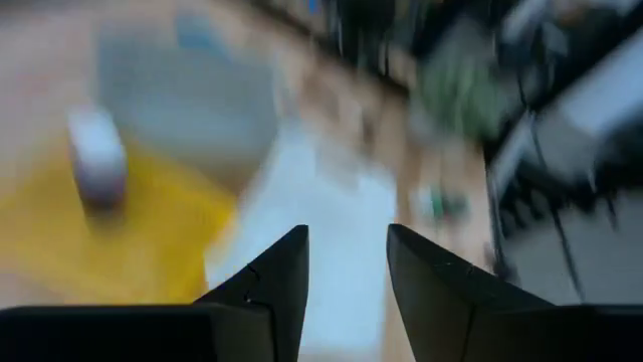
1. What distance is the yellow basket at x=128, y=261 from the robot's fingertips? A rough figure will do.
25 cm
